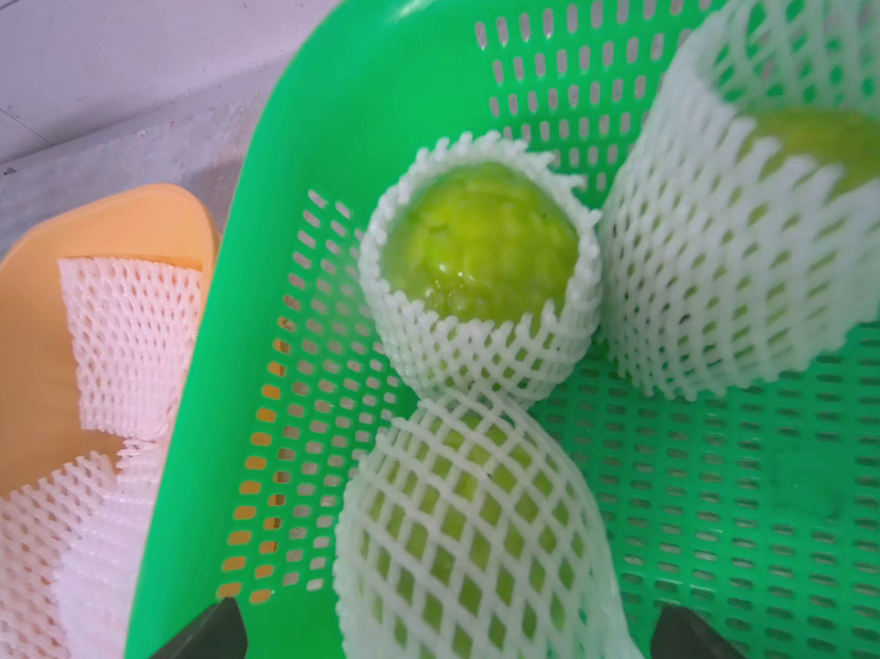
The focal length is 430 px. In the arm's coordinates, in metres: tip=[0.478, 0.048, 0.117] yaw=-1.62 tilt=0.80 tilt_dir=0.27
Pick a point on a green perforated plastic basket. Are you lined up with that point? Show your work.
Green perforated plastic basket: at (847, 503)
Spot straight below the gripper: (454, 620)
Offset right in the picture: about 0.119 m
Offset up in the picture: about 0.026 m
Picture right, in the arm's axes = (cos(yaw), sin(yaw)) = (cos(-1.62), sin(-1.62)) = (-0.049, -0.999)
Picture up, in the arm's axes = (-sin(yaw), cos(yaw)) = (0.999, -0.049)
Move = offset right * picture right + offset up * picture up = 0.119 * (-0.049, -0.999) + 0.026 * (0.999, -0.049) = (0.020, -0.120) m
Target = tip + move = (0.478, 0.048) + (0.020, -0.120) = (0.498, -0.072) m
Distance to move = sqrt(0.020^2 + (-0.120)^2) = 0.122 m
Lined up (within 0.02 m)? 0.122 >= 0.02, so no
